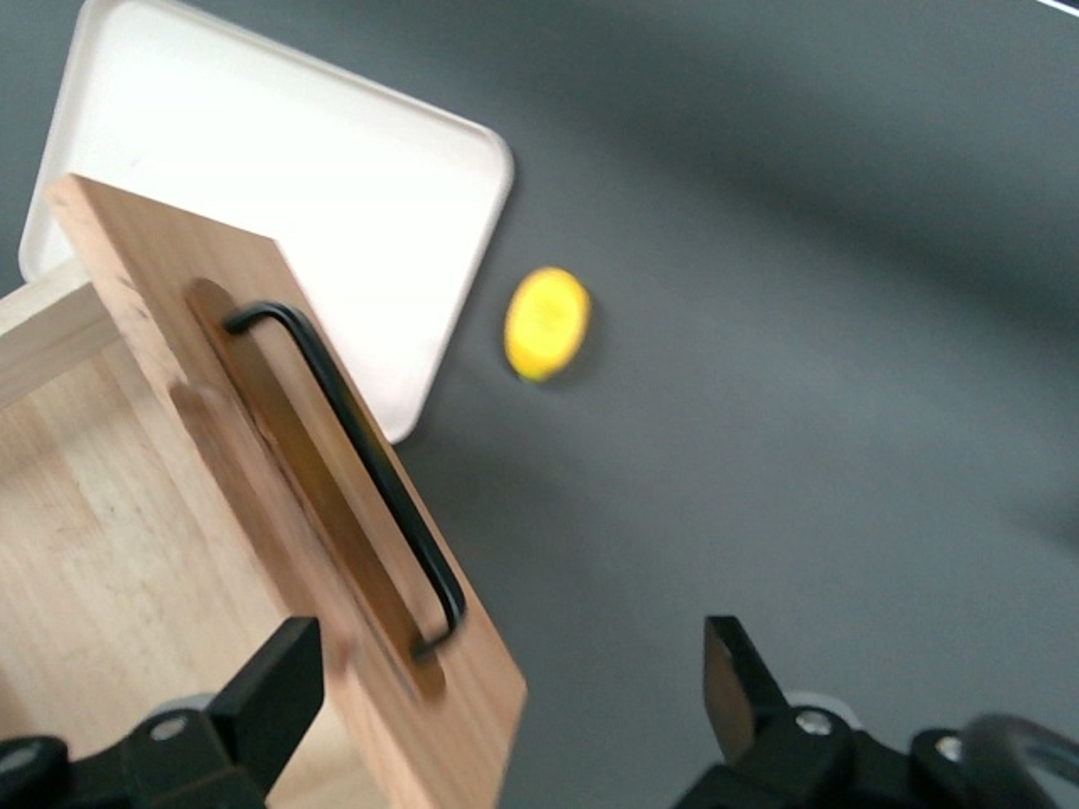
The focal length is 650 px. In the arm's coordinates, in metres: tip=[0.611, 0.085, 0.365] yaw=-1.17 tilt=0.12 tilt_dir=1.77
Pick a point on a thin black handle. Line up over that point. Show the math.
Thin black handle: pixel (361, 433)
Going straight down, the gripper lands at: (591, 420)
Gap right in the image ≈ -0.052 m
Gap up in the image ≈ 0.041 m
Image right, in the arm's axes = (cos(yaw), sin(yaw)) = (cos(-1.17), sin(-1.17)) = (0.390, -0.921)
Image up, in the arm's axes = (-sin(yaw), cos(yaw)) = (0.921, 0.390)
Move = gap right * image right + gap up * image up = -0.052 * (0.390, -0.921) + 0.041 * (0.921, 0.390) = (0.017, 0.064) m
Target = tip + move = (0.611, 0.085) + (0.017, 0.064) = (0.628, 0.149) m
Distance to move = sqrt(0.017^2 + 0.064^2) = 0.066 m
Already lined up (within 0.02 m)? 0.066 >= 0.02, so no
